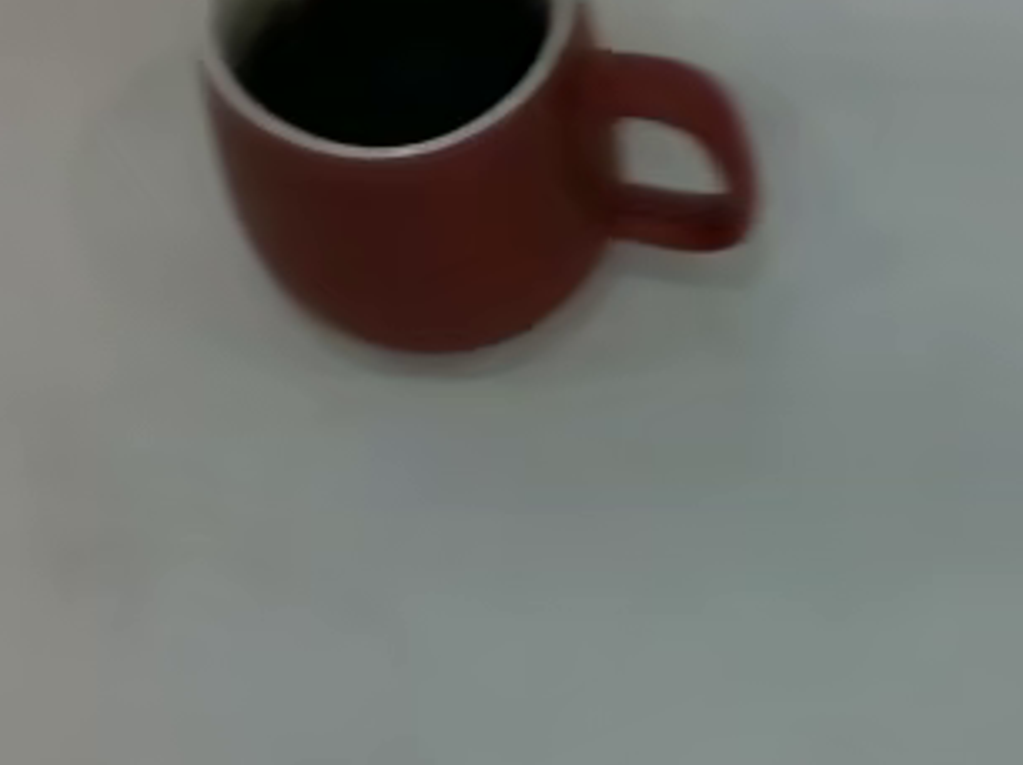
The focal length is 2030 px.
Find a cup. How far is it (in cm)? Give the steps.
Location: (439, 245)
Edge pixels: (225, 176), (593, 24)
Size in pixels = √((593 - 225)² + (176 - 24)²) = 398 px
Physical size ≈ 9.0 cm
Depth = focal length · physical size / size in pixels = 2030 · 9.0 / 398 = 45.9 cm
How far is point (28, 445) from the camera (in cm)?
49.1
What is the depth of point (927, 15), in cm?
53.9
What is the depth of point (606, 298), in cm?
50.8
